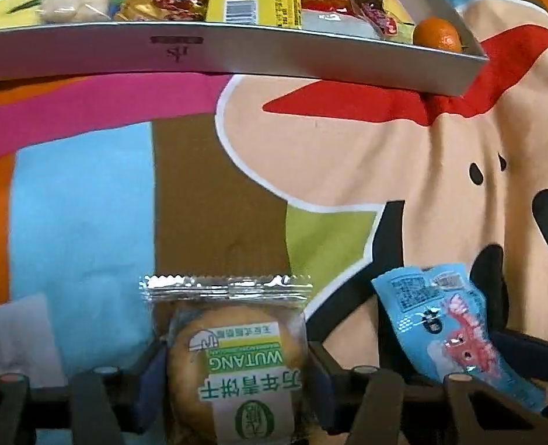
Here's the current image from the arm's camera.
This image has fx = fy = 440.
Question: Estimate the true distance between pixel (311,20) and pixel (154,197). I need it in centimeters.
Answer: 13.6 centimeters.

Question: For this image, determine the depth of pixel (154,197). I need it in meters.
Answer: 0.177 meters.

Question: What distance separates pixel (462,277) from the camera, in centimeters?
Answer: 21.1 centimeters.

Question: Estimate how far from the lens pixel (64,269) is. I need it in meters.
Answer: 0.156 meters.

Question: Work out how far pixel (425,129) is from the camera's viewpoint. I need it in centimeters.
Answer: 24.3 centimeters.

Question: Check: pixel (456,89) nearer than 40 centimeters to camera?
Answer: Yes.

